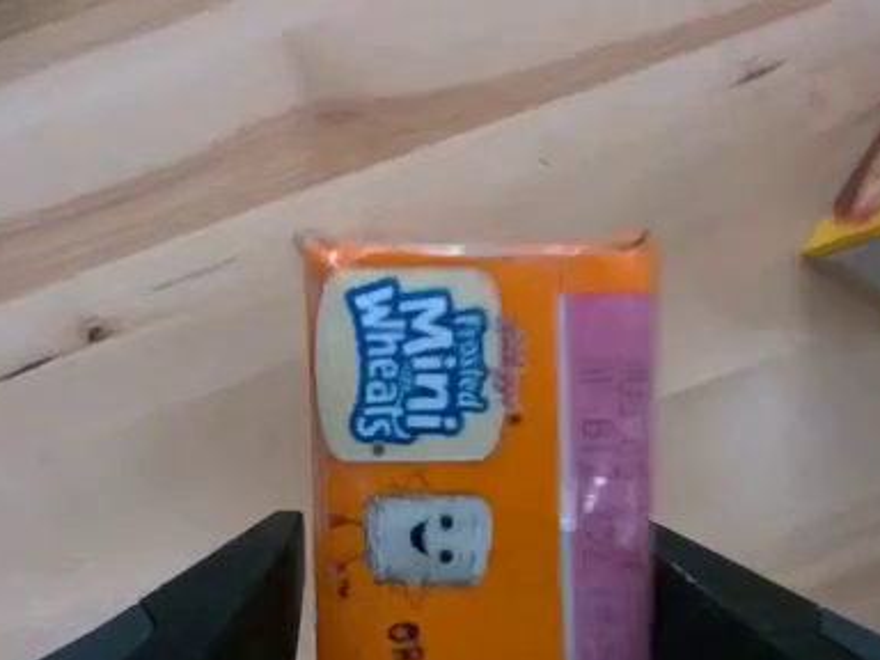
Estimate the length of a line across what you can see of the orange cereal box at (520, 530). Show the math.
Real size ≈ 3.9 cm
Opposite edges: (315, 530), (647, 530)
Apparent size = 647 - 315 = 332 px
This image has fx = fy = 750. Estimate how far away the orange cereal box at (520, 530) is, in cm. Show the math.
Distance from the camera = focal length × real size / apparent size = 750 × 3.9 / 332 = 8.8 cm
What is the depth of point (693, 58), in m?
0.205
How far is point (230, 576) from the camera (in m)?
0.082
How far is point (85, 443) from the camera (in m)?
0.210
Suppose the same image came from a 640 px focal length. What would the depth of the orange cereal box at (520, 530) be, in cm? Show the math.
Distance from the camera = focal length × real size / apparent size = 640 × 3.9 / 332 = 7.5 cm
